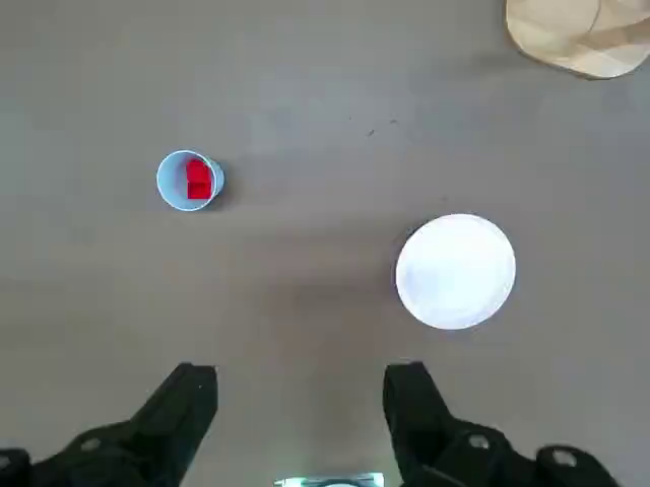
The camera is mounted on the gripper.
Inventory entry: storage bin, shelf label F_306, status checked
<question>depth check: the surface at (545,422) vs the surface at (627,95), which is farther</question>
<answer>The surface at (545,422), it's more distant.</answer>
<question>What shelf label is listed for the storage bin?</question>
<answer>The storage bin's shelf label is F_306.</answer>
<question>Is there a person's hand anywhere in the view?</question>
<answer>No, none is visible.</answer>
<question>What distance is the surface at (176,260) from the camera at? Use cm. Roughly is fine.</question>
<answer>Estimated at 61 cm.</answer>
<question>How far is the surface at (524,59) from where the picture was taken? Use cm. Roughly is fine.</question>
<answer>Looks like 55 cm.</answer>
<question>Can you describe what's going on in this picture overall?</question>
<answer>Two black gripper fingers reach in from the bottom over a plain grey-brown surface. A light blue cup holding something red sits on the left, and a round white object lies to the right. Part of a pale, wood-coloured item shows in the top right corner, and a shiny object is cut off at the bottom edge.</answer>
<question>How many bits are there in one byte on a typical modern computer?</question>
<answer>Eight bits.</answer>
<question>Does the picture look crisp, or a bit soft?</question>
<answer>A bit soft, with low fine detail.</answer>
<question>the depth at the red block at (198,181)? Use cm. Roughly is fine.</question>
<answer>Maybe 56 cm.</answer>
